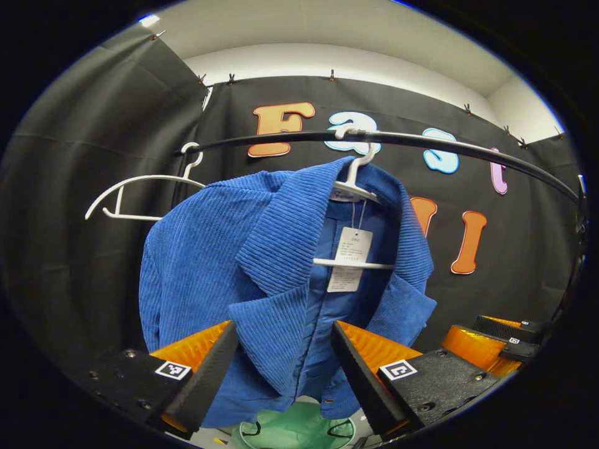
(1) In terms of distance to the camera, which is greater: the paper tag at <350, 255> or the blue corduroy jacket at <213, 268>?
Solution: The paper tag
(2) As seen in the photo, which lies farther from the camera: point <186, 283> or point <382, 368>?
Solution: Point <186, 283>
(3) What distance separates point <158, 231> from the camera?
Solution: 15.3 cm
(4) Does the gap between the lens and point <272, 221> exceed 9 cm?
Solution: Yes
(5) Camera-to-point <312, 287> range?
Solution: 24.5 cm
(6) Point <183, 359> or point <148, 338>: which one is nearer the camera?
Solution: Point <183, 359>
